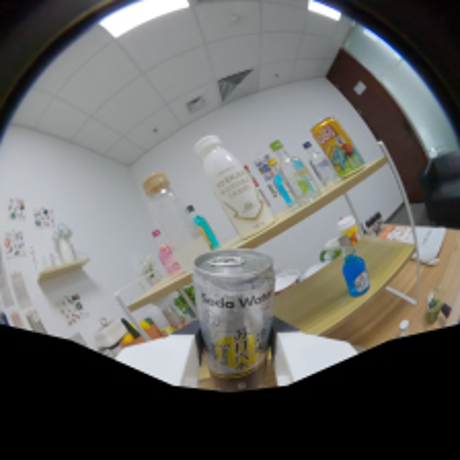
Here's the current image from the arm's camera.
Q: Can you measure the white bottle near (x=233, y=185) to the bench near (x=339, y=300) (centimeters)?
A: ~24.6 centimeters
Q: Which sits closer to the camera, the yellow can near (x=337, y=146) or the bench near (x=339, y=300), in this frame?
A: That's the yellow can.
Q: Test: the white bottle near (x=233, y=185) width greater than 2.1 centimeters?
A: yes
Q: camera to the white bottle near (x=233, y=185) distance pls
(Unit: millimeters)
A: That's 213 millimeters.
